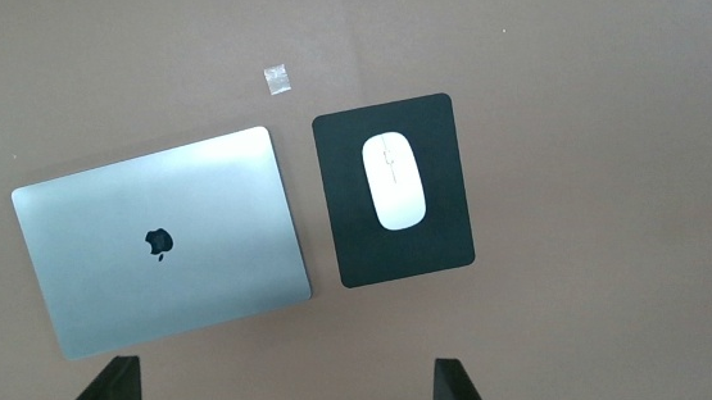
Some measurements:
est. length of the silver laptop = 302 millimetres.
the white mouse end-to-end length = 115 millimetres.
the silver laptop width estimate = 208 millimetres.
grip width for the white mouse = 58 millimetres.
